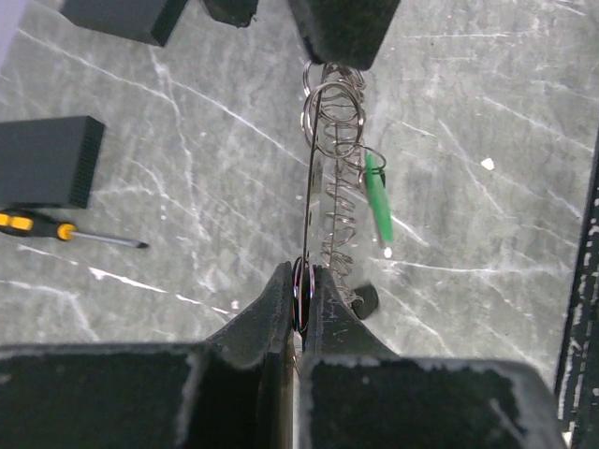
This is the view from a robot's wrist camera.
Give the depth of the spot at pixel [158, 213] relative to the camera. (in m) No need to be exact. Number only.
0.42

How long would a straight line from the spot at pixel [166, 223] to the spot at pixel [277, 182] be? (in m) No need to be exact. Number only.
0.12

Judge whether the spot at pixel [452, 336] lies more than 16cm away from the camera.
yep

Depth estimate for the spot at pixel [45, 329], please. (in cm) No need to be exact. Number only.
43

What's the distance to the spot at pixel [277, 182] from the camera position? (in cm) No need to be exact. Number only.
38

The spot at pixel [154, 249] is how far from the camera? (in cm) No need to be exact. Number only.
41

